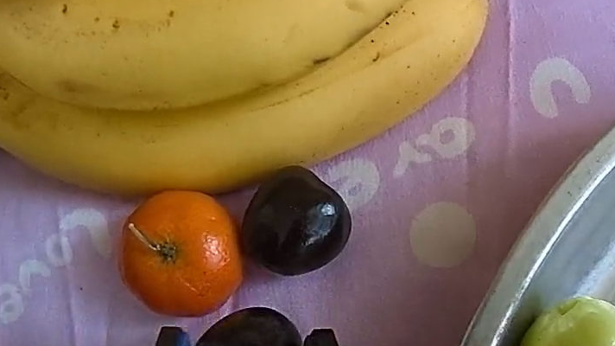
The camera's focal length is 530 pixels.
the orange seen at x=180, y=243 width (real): 3.4 centimeters
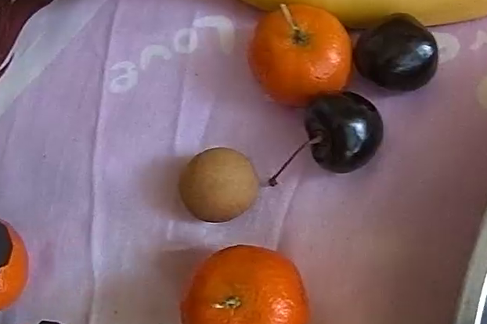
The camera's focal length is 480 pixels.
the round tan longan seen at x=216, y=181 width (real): 2.6 centimeters
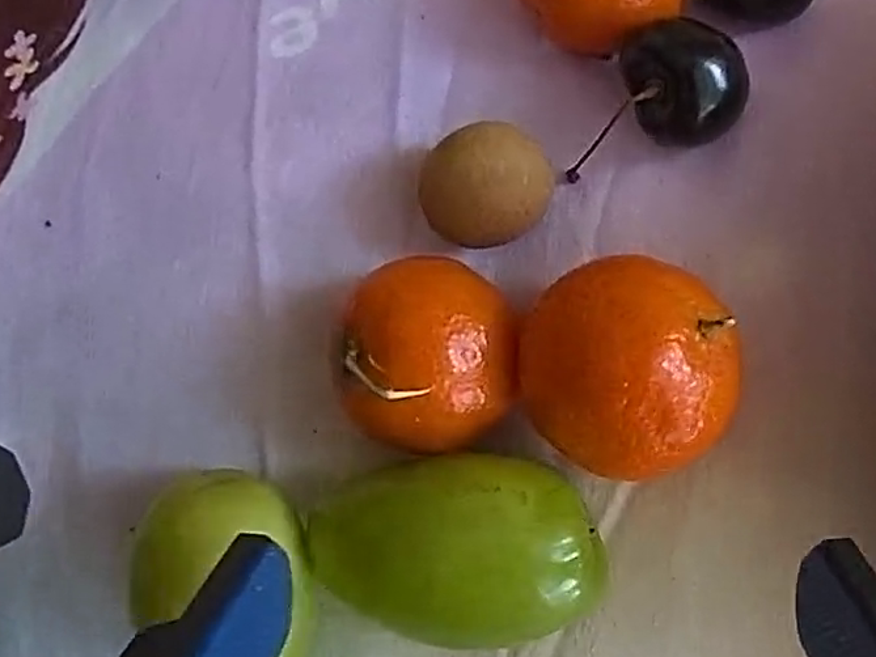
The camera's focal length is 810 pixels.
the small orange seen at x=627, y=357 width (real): 3.8 centimeters
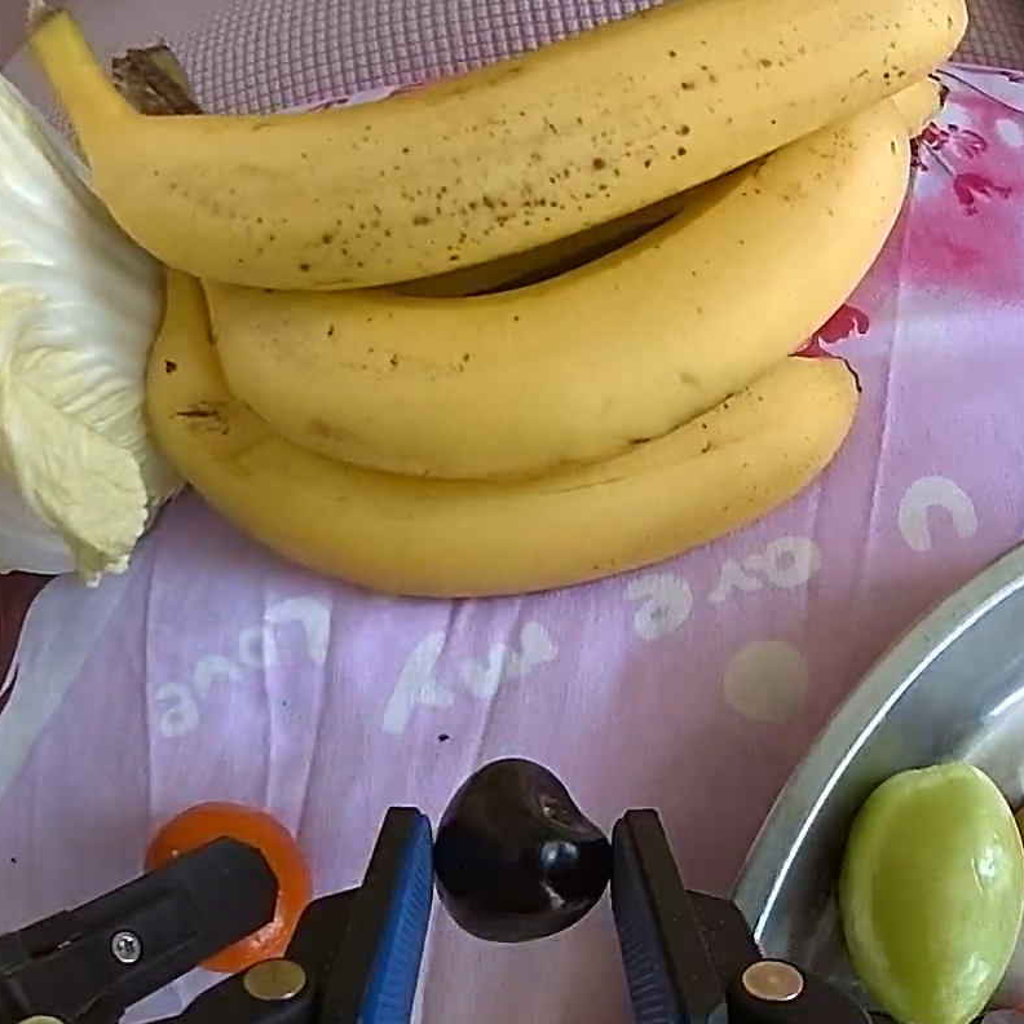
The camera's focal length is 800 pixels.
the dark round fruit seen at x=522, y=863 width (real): 2.5 centimeters
